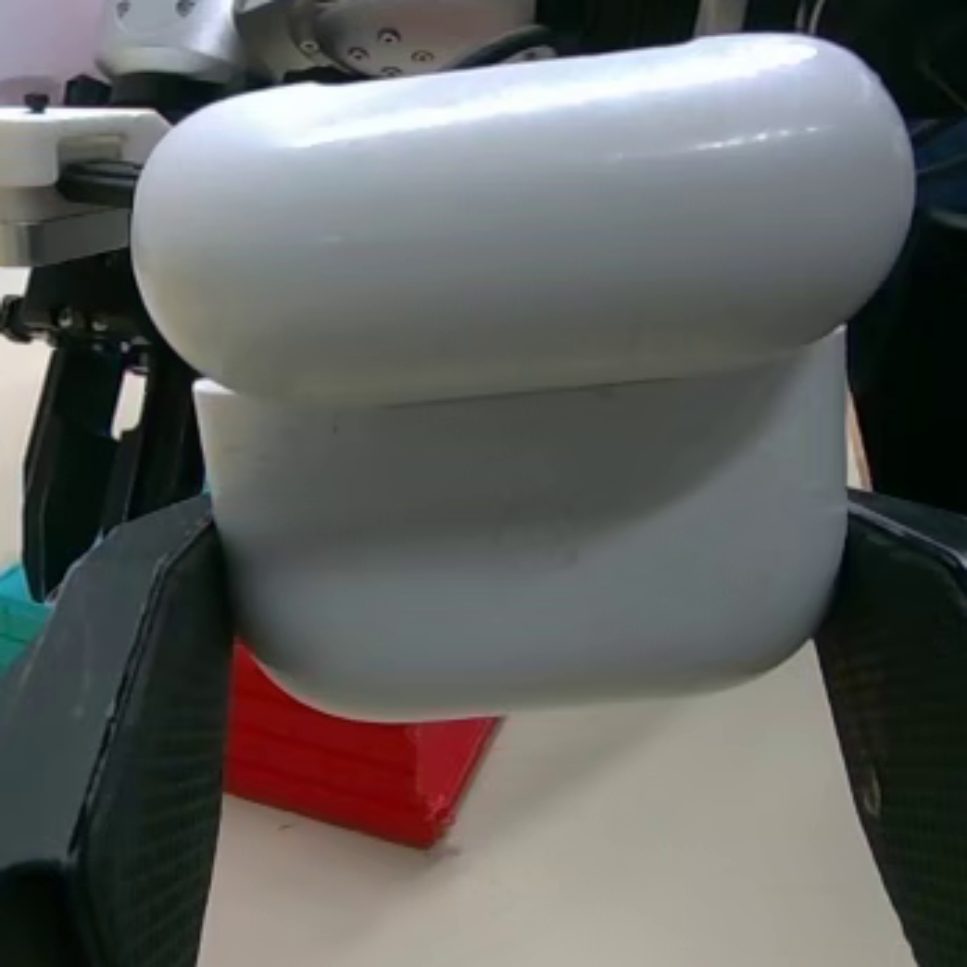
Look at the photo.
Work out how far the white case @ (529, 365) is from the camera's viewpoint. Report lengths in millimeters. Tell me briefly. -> The camera sees the white case @ (529, 365) at a depth of 76 millimeters.
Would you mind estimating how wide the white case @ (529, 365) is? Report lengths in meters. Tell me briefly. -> The width of the white case @ (529, 365) is 0.049 meters.
